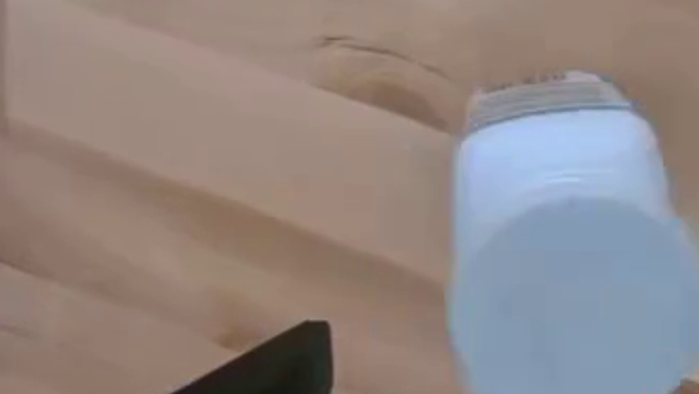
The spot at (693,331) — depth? ~9.3 cm
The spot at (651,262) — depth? ~9.3 cm
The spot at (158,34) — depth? ~20.1 cm
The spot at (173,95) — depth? ~20.6 cm
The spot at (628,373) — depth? ~9.7 cm
